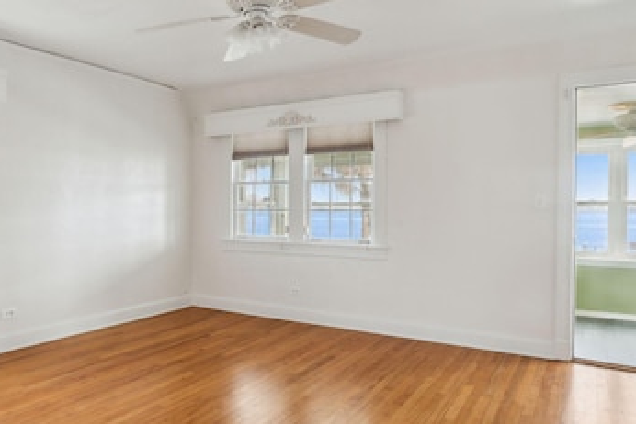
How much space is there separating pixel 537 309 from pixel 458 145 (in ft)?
5.10

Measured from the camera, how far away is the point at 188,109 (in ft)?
20.5

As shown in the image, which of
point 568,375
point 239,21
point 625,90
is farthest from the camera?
point 625,90

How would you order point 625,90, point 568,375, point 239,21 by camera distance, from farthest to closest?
point 625,90, point 568,375, point 239,21

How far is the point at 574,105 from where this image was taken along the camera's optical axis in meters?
4.62

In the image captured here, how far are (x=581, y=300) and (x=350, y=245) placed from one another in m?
3.33

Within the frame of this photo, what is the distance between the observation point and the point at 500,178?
15.9 ft

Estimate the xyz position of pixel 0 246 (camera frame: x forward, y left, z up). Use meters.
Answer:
(3.99, 2.71, -0.30)

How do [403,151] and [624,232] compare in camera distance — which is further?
[624,232]

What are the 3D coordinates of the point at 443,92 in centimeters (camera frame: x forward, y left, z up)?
(506, -111, 111)

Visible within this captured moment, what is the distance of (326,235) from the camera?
562 centimetres

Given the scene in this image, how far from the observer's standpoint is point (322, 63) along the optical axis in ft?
17.0

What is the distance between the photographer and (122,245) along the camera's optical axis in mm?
5264

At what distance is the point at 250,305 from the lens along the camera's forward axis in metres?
5.92

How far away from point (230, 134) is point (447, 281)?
2875mm

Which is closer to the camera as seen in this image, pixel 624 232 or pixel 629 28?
pixel 629 28

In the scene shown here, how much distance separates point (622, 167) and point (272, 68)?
4555mm

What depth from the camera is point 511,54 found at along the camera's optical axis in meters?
4.80

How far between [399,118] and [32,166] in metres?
3.46

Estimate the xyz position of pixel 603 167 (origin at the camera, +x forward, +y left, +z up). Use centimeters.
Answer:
(717, -345, 55)

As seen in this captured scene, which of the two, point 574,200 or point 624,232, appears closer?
point 574,200

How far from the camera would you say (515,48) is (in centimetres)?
479

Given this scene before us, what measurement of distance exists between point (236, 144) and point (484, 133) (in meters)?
2.68
